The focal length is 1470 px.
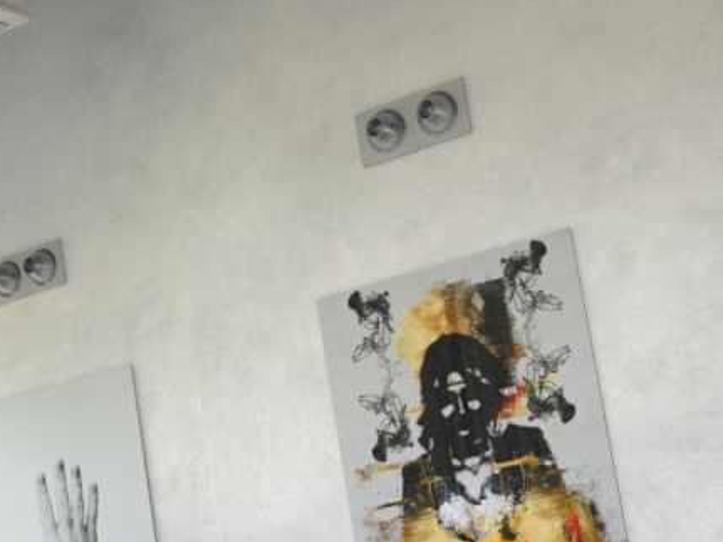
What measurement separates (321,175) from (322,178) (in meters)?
0.04

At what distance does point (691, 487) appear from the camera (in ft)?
34.6

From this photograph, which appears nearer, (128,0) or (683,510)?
(683,510)

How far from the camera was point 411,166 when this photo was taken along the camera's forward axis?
12.1 metres

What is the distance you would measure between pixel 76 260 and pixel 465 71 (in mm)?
4718

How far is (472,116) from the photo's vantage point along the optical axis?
1184 cm

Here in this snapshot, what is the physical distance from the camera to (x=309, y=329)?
12.5 m

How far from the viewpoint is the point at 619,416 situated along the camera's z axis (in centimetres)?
1091

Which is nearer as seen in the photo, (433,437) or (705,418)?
(705,418)

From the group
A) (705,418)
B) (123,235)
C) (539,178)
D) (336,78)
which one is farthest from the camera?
(123,235)

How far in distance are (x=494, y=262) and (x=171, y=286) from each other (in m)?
3.64

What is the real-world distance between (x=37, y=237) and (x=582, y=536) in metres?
6.68

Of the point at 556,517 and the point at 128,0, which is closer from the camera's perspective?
the point at 556,517

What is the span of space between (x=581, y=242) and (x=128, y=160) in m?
5.04

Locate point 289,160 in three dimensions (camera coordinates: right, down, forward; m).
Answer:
(-0.62, -0.94, 12.73)

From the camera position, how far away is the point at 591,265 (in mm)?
11154

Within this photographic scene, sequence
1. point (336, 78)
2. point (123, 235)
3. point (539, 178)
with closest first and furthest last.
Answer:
point (539, 178) < point (336, 78) < point (123, 235)

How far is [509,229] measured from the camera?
11555 millimetres

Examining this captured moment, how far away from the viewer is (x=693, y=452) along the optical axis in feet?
34.7

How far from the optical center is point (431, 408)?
1173cm

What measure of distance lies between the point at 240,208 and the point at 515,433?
331cm

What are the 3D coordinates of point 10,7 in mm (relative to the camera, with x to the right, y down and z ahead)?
(-2475, -1847, 10615)

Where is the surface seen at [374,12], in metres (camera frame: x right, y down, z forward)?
(0.11, -2.13, 12.42)
